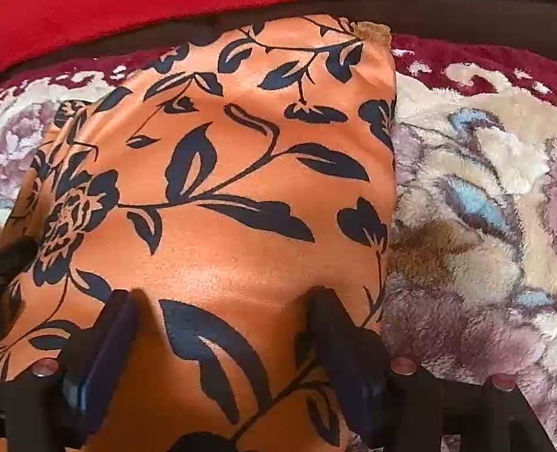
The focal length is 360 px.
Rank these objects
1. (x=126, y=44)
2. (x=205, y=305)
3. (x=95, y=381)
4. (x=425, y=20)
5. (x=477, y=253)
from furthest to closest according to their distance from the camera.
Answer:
(x=126, y=44)
(x=425, y=20)
(x=477, y=253)
(x=205, y=305)
(x=95, y=381)

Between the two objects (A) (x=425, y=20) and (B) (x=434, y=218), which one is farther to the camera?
(A) (x=425, y=20)

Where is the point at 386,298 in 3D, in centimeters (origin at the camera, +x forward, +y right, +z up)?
(12.9, 4.1, -2.7)

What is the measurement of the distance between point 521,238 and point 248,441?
13.0 centimetres

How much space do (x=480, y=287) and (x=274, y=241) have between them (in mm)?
84

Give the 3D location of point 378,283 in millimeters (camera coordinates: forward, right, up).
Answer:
(116, 34, -19)

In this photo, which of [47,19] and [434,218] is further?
[47,19]

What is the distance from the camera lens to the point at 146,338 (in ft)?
0.30

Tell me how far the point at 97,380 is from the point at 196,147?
8.5 cm

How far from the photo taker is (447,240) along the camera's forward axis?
137 millimetres

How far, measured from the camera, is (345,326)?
3.49 inches

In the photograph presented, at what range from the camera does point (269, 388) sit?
89 mm

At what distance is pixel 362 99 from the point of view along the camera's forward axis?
149mm

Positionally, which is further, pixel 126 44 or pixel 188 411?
pixel 126 44

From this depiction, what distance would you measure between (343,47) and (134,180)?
0.12 m

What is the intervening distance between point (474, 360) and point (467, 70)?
0.614ft

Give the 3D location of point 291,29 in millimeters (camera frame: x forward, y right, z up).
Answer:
(159, 9, 96)

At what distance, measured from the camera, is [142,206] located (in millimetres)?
113

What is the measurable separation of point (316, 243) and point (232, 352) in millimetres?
41

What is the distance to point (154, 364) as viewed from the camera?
0.290 ft

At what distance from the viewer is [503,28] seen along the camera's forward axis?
222 mm

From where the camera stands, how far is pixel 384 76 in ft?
0.53

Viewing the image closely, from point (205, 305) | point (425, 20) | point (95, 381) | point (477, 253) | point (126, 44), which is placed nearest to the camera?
point (95, 381)
